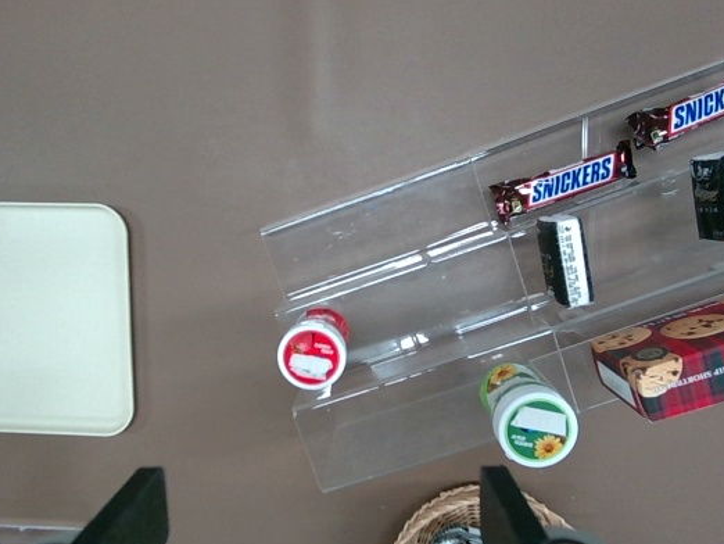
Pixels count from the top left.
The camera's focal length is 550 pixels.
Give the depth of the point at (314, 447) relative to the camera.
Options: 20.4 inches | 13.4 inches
20.4 inches
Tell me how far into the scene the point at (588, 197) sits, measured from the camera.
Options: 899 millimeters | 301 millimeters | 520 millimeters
520 millimeters
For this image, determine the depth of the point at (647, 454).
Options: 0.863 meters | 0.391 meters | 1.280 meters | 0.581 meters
0.581 meters
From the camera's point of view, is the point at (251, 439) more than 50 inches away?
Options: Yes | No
No
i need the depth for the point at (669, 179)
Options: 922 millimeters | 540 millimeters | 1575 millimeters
540 millimeters
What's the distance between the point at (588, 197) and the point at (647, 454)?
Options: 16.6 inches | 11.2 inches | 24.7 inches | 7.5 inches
11.2 inches
